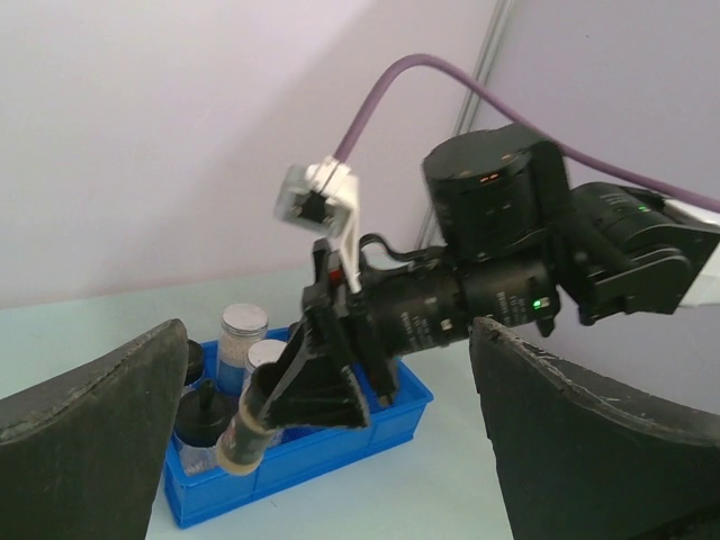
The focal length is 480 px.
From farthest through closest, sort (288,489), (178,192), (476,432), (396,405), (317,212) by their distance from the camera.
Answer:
(178,192), (476,432), (396,405), (288,489), (317,212)

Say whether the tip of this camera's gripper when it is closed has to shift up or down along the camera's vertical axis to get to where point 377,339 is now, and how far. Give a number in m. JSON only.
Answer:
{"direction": "down", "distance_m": 0.023}

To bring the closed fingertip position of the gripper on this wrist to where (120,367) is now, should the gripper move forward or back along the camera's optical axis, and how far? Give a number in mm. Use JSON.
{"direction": "back", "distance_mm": 51}

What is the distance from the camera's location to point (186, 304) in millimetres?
830

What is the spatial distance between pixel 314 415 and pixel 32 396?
9.99 inches

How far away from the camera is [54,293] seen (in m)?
0.75

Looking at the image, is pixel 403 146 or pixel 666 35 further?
pixel 403 146

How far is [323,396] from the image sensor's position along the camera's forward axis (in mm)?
316

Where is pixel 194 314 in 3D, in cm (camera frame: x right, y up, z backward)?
(-28.6, -7.6, -81.6)

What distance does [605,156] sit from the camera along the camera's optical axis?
89.1 centimetres

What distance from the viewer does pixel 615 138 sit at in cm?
87.7

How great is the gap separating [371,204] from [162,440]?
97.6 cm

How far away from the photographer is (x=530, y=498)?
0.11 meters

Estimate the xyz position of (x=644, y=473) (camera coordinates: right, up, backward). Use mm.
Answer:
(40, -29, -70)

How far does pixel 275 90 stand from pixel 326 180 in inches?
23.78

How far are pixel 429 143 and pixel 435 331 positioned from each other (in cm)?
85.7

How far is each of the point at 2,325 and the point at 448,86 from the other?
922mm

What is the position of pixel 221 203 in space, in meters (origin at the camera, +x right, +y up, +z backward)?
(-0.248, 0.119, -0.847)

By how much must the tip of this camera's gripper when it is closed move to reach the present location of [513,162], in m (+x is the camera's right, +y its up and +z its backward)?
(0.085, 0.071, -0.093)

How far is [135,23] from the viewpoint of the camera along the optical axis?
629mm

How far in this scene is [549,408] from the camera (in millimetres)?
98

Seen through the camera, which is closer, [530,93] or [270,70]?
[270,70]

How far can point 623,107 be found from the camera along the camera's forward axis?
0.86 m

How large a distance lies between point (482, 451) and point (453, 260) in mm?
519

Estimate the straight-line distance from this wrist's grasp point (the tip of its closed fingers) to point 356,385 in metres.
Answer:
0.17

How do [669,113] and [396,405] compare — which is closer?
[396,405]

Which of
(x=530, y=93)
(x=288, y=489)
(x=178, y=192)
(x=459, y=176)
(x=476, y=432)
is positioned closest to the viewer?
(x=459, y=176)
